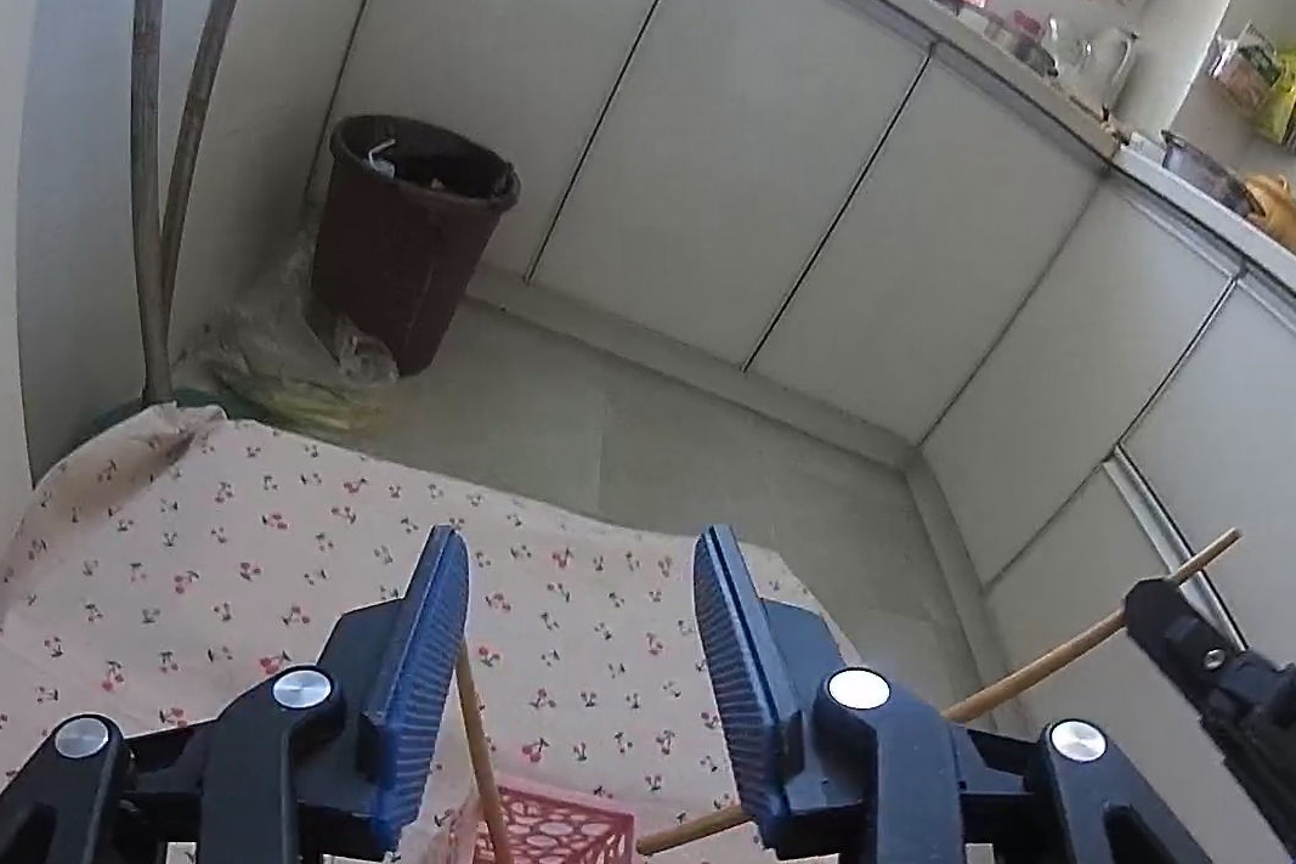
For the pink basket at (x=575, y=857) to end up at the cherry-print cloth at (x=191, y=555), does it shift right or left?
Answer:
Left.
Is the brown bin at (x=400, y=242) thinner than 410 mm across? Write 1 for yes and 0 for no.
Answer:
1
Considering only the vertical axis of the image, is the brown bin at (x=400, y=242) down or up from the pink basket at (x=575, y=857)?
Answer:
Up.
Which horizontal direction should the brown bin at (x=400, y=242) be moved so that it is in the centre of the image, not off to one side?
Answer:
Right.
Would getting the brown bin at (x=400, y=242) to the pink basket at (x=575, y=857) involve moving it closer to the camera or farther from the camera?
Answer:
Closer.
